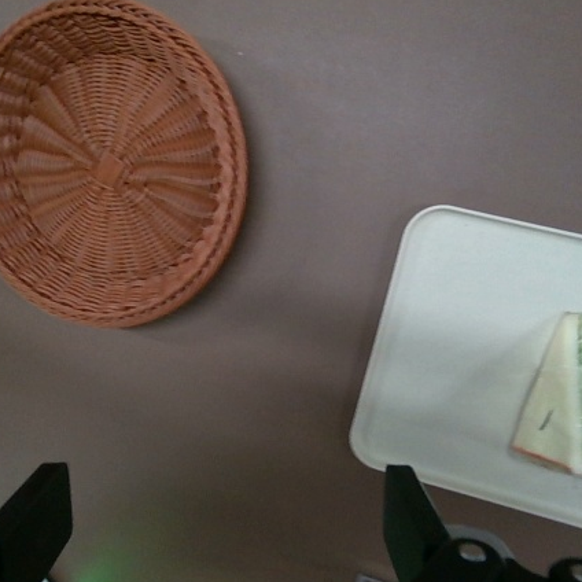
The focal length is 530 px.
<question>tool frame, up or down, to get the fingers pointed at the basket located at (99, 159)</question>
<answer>In the tool frame, pointing straight at the basket located at (99, 159) requires the gripper to move up.</answer>
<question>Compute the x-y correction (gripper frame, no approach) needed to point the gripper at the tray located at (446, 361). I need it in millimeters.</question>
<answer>The alignment correction needed for the tray located at (446, 361) in the end effector's frame is 181 mm right and 63 mm down.</answer>
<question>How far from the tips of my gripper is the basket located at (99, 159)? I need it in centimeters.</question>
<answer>It measures 43.7 cm.</answer>
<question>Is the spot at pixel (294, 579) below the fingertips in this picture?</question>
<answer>Yes.</answer>
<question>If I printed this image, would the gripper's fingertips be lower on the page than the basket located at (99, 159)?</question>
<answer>Yes.</answer>
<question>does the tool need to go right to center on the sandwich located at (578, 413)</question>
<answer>yes</answer>
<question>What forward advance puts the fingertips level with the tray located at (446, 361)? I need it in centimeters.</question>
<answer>About 33.5 cm, forward only.</answer>
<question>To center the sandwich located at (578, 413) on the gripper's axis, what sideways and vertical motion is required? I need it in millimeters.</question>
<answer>Move the gripper 297 mm right and 106 mm down.</answer>
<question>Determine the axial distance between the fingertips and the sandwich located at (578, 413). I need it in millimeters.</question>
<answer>Approx. 310 mm.</answer>
